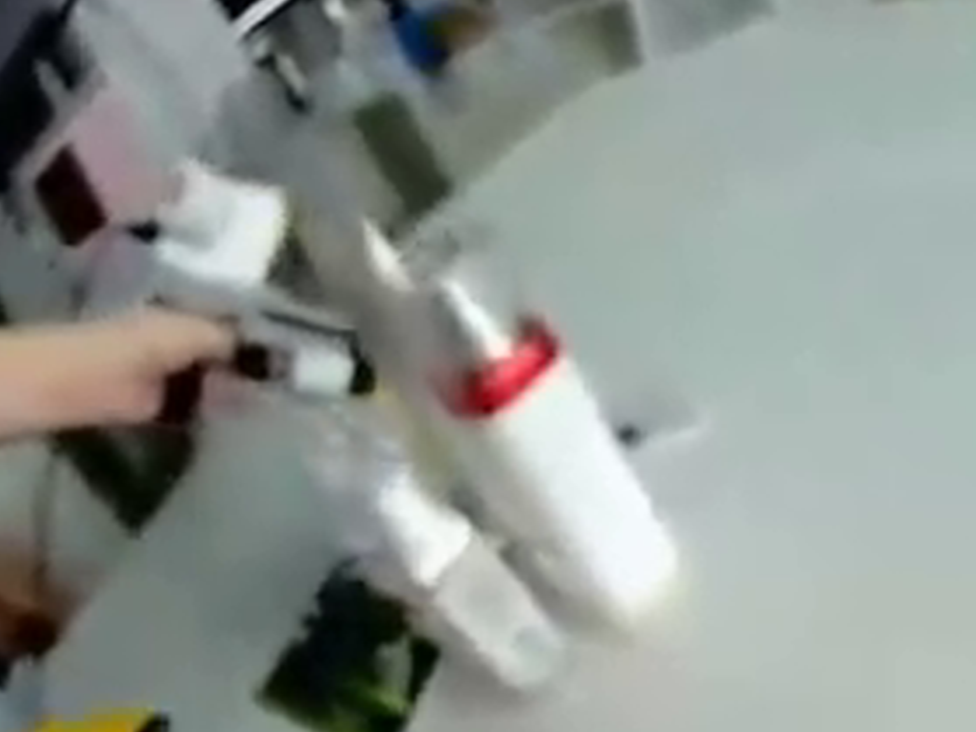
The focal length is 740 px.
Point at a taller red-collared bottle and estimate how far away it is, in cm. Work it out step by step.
Position in the image: (550, 464)
Endpoints: (474, 478), (600, 409)
Size in the image = √((600 − 474)² + (478 − 409)²) = 144 px
True size ≈ 4.9 cm
Depth = focal length × true size / size in the image = 740 × 4.9 / 144 = 25.2 cm
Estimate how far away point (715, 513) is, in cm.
31.6
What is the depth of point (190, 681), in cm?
38.5
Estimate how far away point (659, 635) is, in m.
0.278
